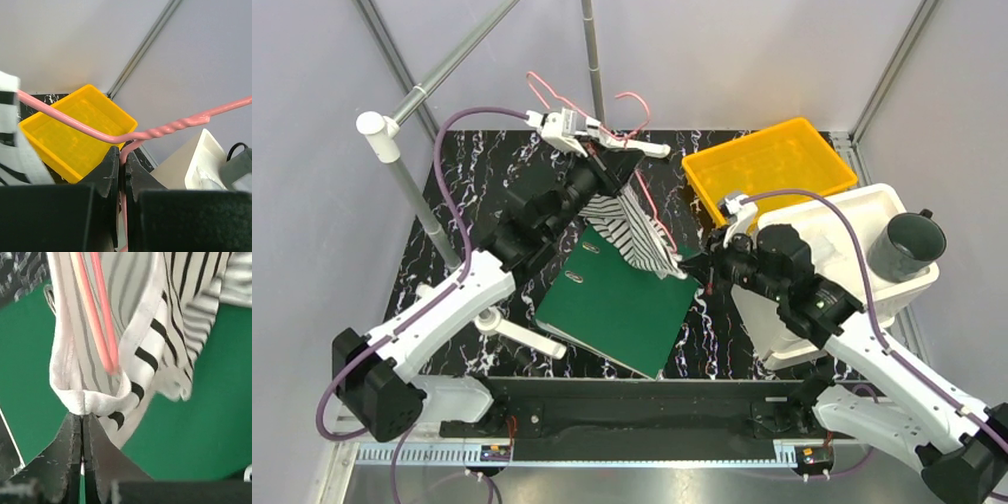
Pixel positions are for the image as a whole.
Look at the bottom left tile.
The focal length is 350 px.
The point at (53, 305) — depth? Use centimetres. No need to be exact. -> 40 centimetres.
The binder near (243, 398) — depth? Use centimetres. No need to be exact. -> 35 centimetres.
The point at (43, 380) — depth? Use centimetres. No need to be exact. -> 39 centimetres.
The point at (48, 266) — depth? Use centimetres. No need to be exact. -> 51 centimetres.
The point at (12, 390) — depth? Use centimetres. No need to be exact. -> 40 centimetres.
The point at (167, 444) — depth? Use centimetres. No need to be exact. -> 36 centimetres.
